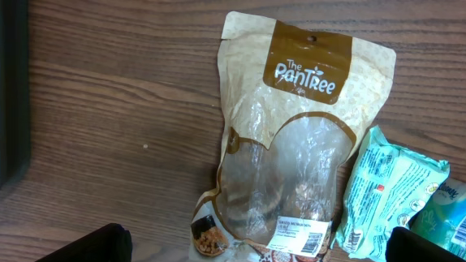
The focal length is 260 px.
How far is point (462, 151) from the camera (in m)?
0.255
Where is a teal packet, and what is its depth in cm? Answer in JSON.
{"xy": [397, 177], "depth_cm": 22.5}
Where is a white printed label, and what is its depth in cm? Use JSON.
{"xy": [298, 238], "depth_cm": 23.0}
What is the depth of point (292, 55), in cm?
21.5
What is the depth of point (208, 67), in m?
0.240
